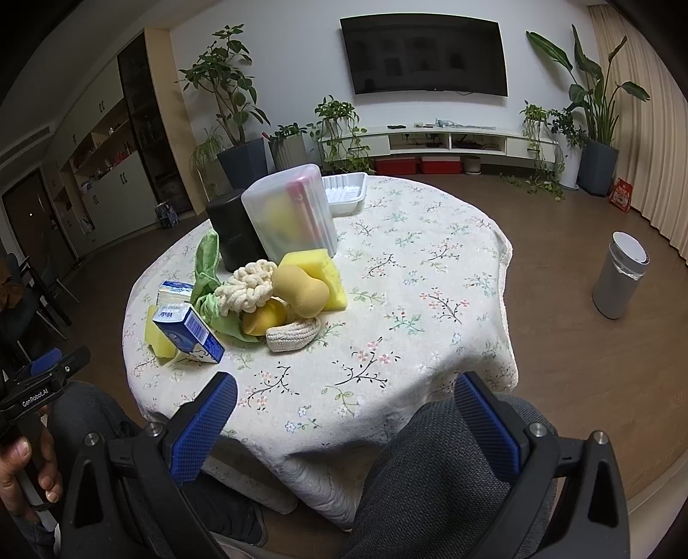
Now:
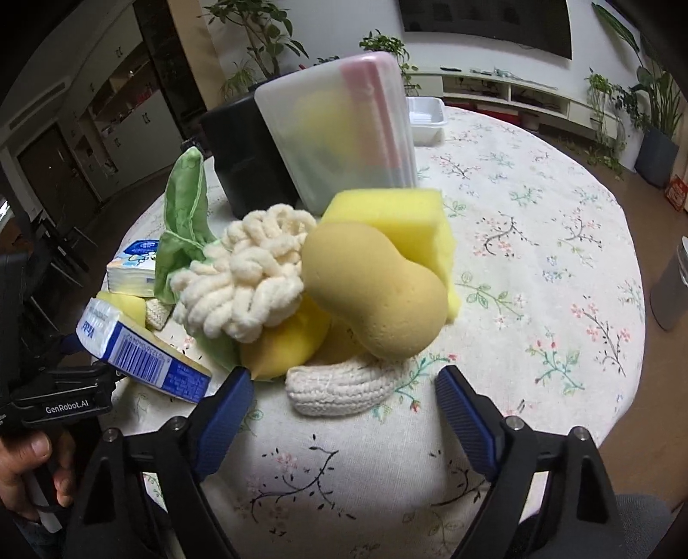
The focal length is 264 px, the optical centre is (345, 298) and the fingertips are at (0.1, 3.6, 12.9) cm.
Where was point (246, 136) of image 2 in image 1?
[236, 222]
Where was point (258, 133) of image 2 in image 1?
[243, 221]
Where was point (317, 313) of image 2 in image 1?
[278, 303]
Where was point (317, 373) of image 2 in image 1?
[279, 328]
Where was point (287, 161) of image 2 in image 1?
[260, 237]
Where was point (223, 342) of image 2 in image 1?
[237, 317]
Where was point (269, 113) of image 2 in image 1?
[249, 210]
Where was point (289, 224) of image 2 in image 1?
[265, 267]
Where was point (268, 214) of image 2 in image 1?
[256, 263]
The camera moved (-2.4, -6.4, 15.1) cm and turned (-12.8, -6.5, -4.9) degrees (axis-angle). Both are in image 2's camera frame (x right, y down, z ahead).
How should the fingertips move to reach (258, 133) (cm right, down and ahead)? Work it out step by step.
Match in image 1: (243, 221)
Lens distortion: too large to triangulate
Depth by eye ≈ 18.2 cm
Right of the camera ≈ -7.3 cm
Down from the camera ≈ -13.9 cm
From the fingertips = (right, down, depth) − fingertips = (-7.3, -13.9, 18.2) − (0.1, 3.6, 12.9) = (-7.4, -17.5, 5.3) cm
Between the fingers? no
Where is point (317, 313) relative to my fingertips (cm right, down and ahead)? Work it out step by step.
Match in image 1: (278, 303)
Lens distortion: small
Without the rotation = (278, 303) rotated by (12.8, 6.5, 4.9) degrees = (310, 239)
Parallax in y = 239 − 313 = -74 px
Pixels from centre = 239 − 298 = -59 px
Depth = (focal length × move down − pixels from centre × move ahead) ÷ parallax = (264 × (-6.4) − (-59) × 15.1) ÷ (-74) = (-1689.6 − (-890.9)) ÷ (-74) = -798.7 ÷ (-74) = 10.8 cm
Right of the camera = (x − centre x) × depth ÷ focal length = (317 − 345) × 10.8 ÷ 264 = -1.1 cm
Down from the camera = (y − centre y) × depth ÷ focal length = (313 − 298) × 10.8 ÷ 264 = 0.6 cm
From the fingertips = (right, down, depth) − fingertips = (-1.1, 0.6, 10.8) − (0.1, 3.6, 12.9) = (-1.2, -3.0, -2.1) cm
Between the fingers? no
